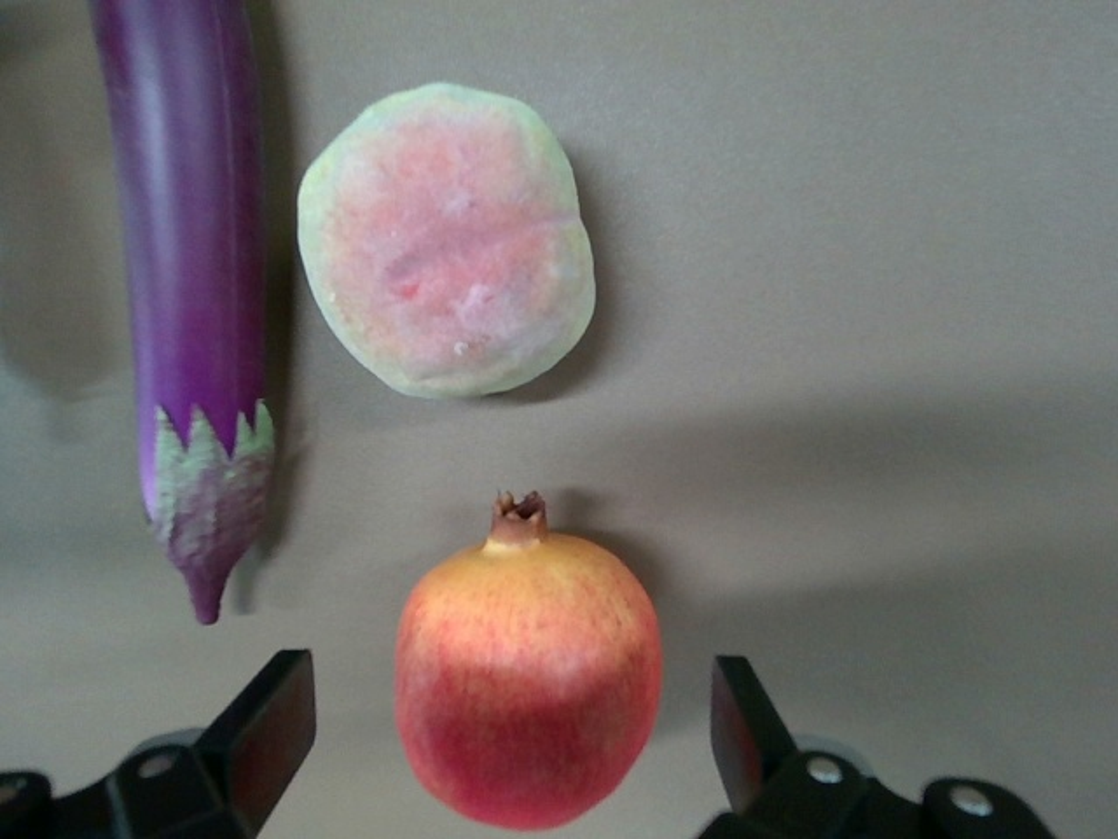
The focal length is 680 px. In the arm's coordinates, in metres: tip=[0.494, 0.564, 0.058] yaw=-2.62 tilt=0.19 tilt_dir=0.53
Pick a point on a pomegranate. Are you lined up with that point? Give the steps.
Pomegranate: pixel (528, 679)
Where the gripper would land: (519, 668)
Gap right in the picture ≈ 0.003 m
Gap up in the picture ≈ -0.001 m
Picture right, in the arm's axes = (cos(yaw), sin(yaw)) = (cos(-2.62), sin(-2.62)) = (-0.867, -0.498)
Picture up, in the arm's axes = (-sin(yaw), cos(yaw)) = (0.498, -0.867)
Move = gap right · picture right + gap up · picture up = 0.003 · (-0.867, -0.498) + (-0.001) · (0.498, -0.867) = (-0.003, -0.001) m
Target = tip + move = (0.494, 0.564) + (-0.003, -0.001) = (0.491, 0.563) m
Length of the move = √((-0.003)² + (-0.001)²) = 0.003 m
Lined up (within 0.02 m)? 0.003 < 0.02, so yes
